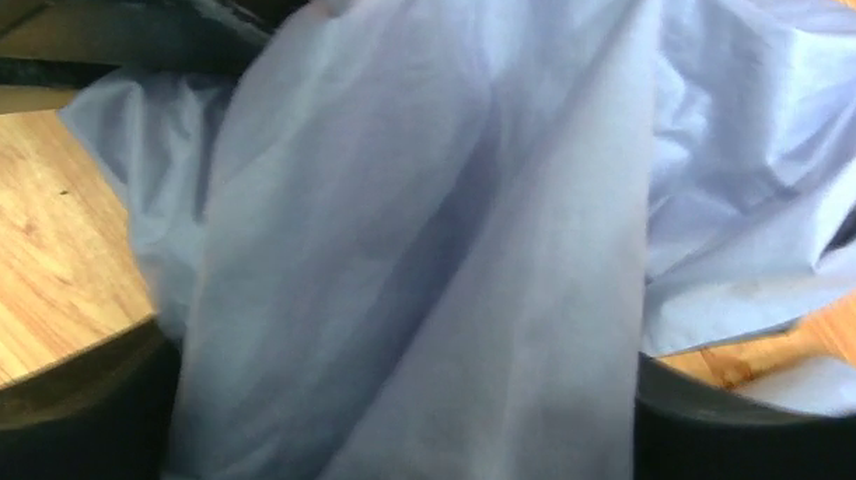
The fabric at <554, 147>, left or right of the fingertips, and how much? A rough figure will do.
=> Right 0.03m.
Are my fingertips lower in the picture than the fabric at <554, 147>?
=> Yes.
